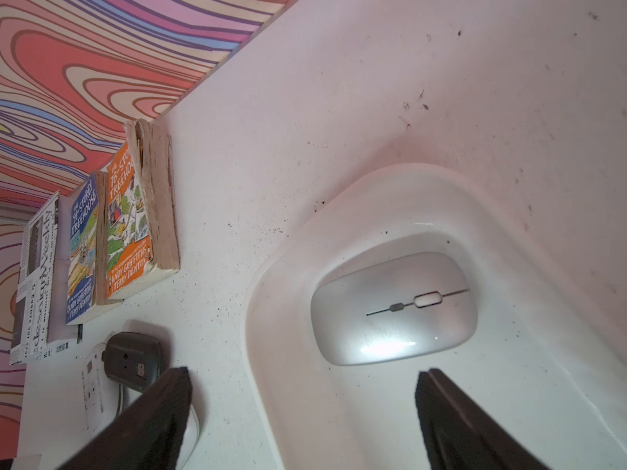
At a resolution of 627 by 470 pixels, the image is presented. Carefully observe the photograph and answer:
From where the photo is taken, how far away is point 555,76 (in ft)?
0.55

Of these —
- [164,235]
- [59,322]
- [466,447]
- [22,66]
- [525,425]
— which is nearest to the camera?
[466,447]

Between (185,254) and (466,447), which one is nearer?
(466,447)

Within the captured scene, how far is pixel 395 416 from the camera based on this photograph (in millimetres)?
178

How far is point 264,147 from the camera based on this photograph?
0.924ft

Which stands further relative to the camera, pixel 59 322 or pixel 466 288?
pixel 59 322

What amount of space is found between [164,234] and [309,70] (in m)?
0.24

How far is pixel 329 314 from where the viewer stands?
0.20 metres

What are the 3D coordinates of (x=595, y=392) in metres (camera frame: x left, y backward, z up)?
(-0.144, -0.138, -0.075)

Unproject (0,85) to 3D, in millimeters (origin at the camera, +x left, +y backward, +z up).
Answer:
(437, -357, 195)

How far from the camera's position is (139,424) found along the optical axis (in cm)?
6.8

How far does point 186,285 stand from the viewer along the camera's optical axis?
31.1cm

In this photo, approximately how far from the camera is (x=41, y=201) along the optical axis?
61.0 centimetres

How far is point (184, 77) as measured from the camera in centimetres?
39.2

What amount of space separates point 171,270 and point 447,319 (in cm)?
29.6

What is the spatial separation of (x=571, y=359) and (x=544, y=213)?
7.6 centimetres

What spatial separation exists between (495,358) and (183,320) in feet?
0.98

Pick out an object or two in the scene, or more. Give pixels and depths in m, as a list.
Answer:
- silver mouse (392, 313): 0.175 m
